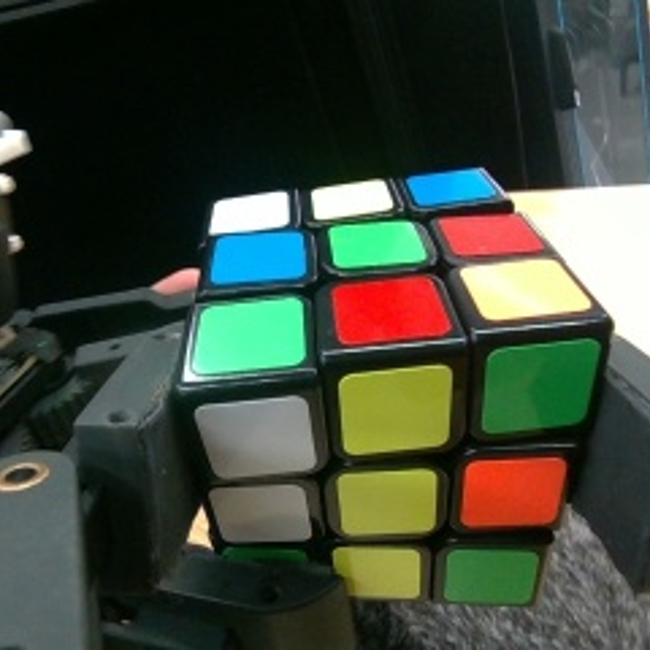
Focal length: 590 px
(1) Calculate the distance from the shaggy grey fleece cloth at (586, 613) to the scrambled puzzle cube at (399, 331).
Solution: 161 millimetres.
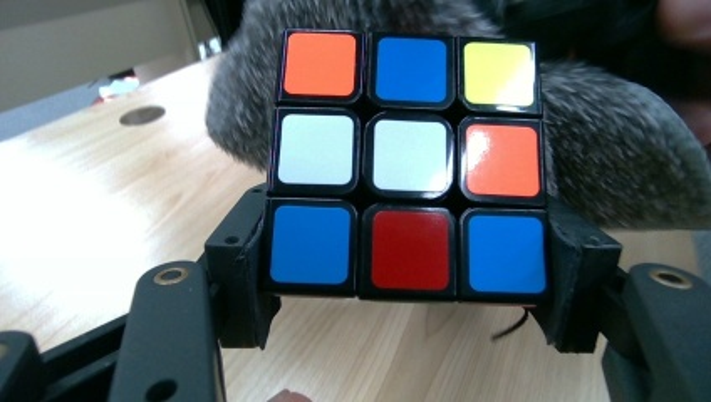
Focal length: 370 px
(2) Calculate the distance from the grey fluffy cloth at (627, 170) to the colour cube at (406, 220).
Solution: 91 millimetres.
